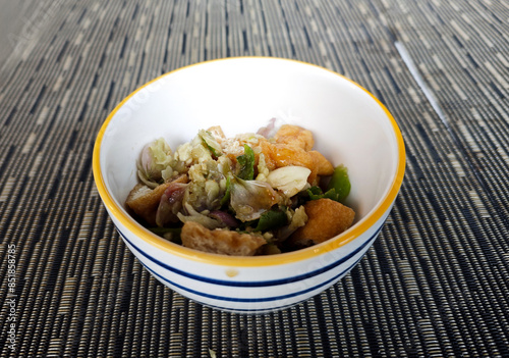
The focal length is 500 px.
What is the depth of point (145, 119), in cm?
28.8
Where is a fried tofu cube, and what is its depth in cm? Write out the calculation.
Location: (220, 241)
Endpoints: (180, 234), (266, 243)
Span in pixels = sqrt((266 - 180)^2 + (243 - 234)^2) = 86 px
Real span ≈ 3.7 cm
Distance = focal length * real span / span in pixels = 500 * 3.7 / 86 = 21.5 cm
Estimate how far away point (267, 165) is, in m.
0.278
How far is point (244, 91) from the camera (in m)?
0.319
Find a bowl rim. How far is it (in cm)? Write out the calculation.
Location: (264, 258)
Endpoints: (99, 194), (398, 191)
Span in pixels = sqrt((398 - 99)^2 + (194 - 191)^2) = 299 px
Real span ≈ 12.0 cm
Distance = focal length * real span / span in pixels = 500 * 12.0 / 299 = 20.1 cm
